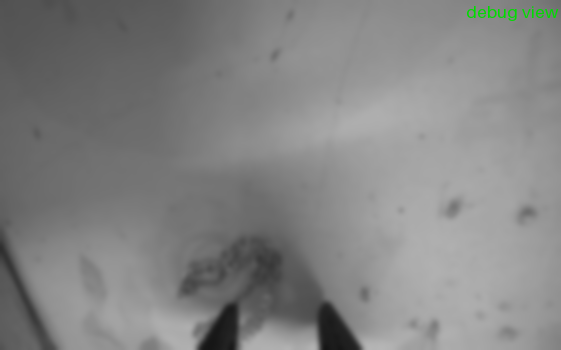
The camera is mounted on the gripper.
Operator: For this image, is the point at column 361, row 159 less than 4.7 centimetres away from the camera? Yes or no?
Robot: no
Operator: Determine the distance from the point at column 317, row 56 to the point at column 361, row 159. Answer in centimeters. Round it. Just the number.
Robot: 4
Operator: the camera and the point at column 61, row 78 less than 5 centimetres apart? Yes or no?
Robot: no
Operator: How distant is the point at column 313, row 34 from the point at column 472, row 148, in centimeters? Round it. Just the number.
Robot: 7
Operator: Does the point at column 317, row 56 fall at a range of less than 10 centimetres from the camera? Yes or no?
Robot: yes
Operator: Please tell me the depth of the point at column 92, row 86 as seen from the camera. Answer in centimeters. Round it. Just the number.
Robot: 9
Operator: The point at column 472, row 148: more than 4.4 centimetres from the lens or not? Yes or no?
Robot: yes
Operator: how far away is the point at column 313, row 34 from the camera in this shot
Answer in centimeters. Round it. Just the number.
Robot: 8
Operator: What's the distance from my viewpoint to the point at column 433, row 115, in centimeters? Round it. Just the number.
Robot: 7
